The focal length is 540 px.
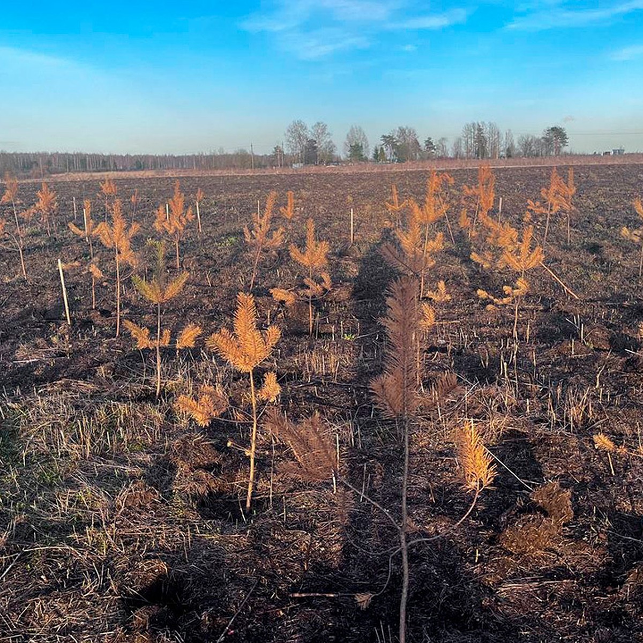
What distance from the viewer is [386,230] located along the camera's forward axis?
1544 cm

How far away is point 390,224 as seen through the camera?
16.0 metres

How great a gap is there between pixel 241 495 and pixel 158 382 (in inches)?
72.0

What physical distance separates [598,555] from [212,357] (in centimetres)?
434

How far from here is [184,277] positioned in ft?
17.0

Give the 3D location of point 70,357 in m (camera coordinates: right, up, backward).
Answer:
(-2.93, -0.42, -6.28)

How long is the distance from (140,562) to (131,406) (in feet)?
6.68

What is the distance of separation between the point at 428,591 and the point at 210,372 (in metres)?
3.36

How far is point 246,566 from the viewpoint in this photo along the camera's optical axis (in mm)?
2965

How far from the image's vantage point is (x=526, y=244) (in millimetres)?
6555

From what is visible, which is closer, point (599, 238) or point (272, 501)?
point (272, 501)

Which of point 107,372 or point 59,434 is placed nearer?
point 59,434

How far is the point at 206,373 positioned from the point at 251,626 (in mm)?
3323

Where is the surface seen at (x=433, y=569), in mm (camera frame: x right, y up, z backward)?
(607, -1339, -2906)

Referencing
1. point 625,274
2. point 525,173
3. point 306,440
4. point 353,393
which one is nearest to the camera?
point 306,440

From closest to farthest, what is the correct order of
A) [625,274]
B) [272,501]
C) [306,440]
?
[306,440], [272,501], [625,274]

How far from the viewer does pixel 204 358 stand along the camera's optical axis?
622cm

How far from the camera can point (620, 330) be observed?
6.58 metres

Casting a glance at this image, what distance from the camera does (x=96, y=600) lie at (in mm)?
2711

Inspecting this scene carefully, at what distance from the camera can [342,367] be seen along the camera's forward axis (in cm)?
584

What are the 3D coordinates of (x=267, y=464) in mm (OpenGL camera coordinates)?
(-401, -1063, -4004)

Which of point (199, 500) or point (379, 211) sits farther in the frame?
point (379, 211)

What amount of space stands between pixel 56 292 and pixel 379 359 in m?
6.21
